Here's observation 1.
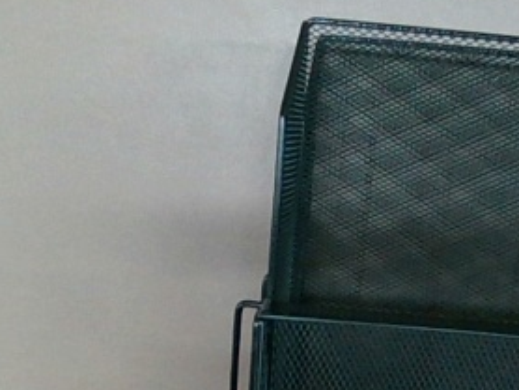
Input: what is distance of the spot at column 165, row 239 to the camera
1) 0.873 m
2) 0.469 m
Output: 2
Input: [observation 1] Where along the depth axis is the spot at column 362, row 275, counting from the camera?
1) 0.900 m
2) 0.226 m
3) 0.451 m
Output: 3
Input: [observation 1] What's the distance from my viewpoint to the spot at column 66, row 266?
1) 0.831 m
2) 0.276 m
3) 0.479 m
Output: 3
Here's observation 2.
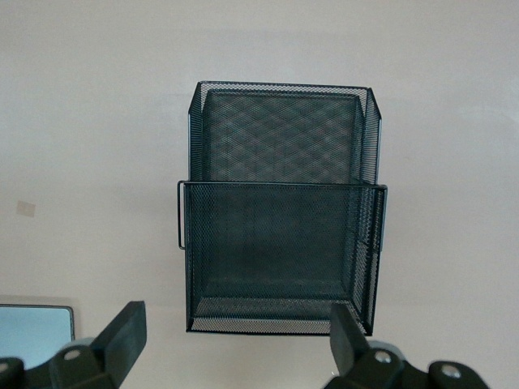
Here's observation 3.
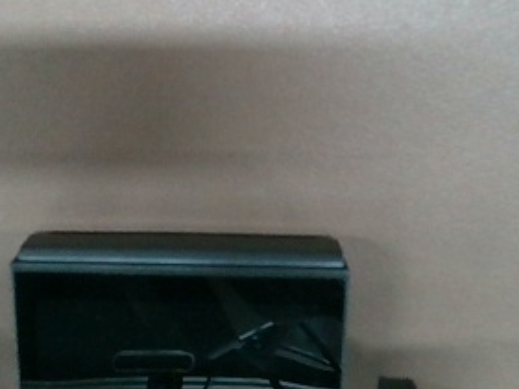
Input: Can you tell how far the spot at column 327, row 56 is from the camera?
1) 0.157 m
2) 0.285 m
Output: 1
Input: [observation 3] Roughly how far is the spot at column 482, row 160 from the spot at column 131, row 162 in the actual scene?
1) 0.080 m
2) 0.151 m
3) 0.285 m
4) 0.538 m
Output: 1
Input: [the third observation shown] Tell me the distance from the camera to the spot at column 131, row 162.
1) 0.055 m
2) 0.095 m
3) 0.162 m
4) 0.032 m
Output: 3
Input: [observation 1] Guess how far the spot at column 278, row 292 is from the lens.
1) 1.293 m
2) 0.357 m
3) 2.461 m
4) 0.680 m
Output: 2
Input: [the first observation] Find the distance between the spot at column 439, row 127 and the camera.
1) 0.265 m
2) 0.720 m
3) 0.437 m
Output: 3
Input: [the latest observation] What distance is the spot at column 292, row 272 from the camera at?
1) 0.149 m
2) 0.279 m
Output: 1
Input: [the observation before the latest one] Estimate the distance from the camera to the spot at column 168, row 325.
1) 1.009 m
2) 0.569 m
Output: 2
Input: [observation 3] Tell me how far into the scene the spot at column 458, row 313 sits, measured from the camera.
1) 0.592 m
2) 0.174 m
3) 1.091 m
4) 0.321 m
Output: 2
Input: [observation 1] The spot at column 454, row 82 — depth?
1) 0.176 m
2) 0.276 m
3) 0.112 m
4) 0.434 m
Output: 4
